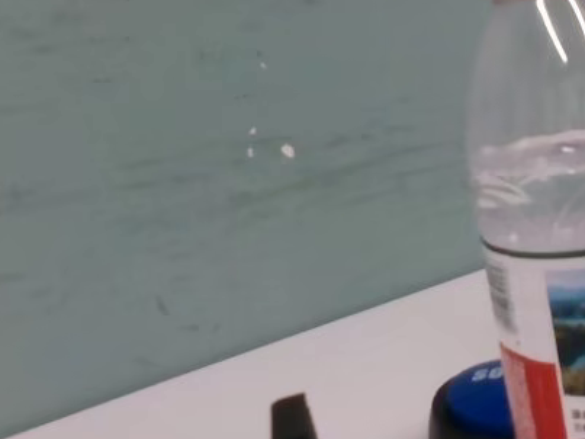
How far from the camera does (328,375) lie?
1.708ft

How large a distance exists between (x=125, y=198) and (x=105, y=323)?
79 millimetres

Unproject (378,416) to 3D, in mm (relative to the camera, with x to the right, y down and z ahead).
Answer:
(45, 103, 460)

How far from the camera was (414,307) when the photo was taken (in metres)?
0.601

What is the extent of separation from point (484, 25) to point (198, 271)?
268 mm

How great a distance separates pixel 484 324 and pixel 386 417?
0.408 ft

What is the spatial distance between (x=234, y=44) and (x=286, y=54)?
3.7 cm

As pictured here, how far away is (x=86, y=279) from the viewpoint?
0.531 meters

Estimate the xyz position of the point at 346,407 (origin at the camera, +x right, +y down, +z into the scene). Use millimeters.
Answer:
(29, 102, 476)

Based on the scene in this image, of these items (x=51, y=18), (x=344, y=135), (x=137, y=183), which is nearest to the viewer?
(x=51, y=18)

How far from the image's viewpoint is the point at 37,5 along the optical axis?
49.5 centimetres

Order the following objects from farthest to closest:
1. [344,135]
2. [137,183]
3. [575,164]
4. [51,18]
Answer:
[344,135] → [137,183] → [51,18] → [575,164]

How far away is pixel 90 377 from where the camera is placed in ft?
1.776

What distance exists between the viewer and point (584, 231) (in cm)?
26.2

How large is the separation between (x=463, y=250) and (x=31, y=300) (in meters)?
0.311

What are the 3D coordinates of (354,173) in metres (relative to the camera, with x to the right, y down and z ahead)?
(0.043, -0.031, 0.598)

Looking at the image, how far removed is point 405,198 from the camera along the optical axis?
618mm

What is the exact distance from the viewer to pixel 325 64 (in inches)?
22.69

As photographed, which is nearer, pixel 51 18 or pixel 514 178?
pixel 514 178

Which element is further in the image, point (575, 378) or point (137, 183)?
point (137, 183)

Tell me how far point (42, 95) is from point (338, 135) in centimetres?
19.6

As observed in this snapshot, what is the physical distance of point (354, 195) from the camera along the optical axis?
23.65 inches
